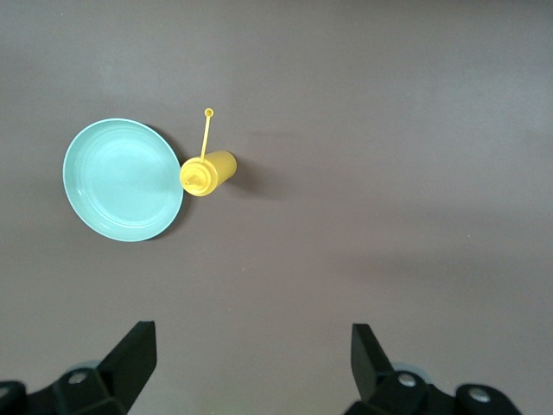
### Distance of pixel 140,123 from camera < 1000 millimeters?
Yes.

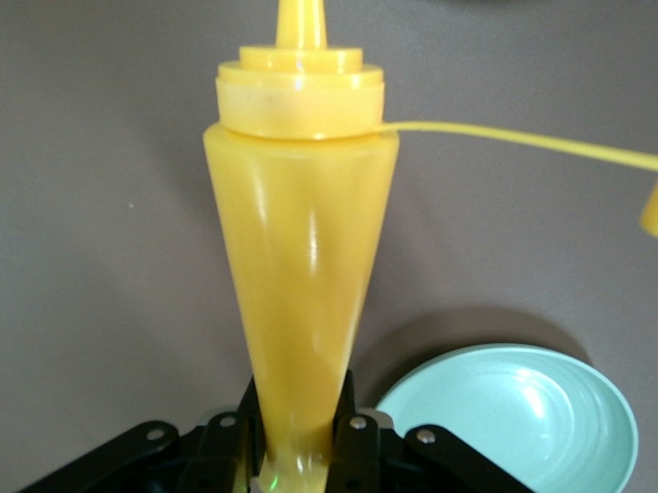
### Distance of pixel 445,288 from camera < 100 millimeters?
No.

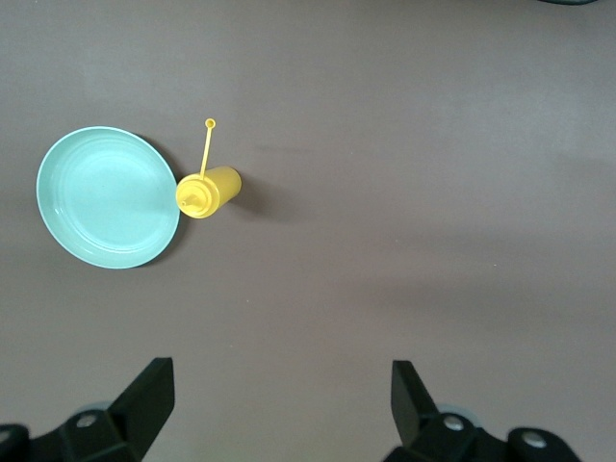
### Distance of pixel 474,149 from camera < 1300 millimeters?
Yes.

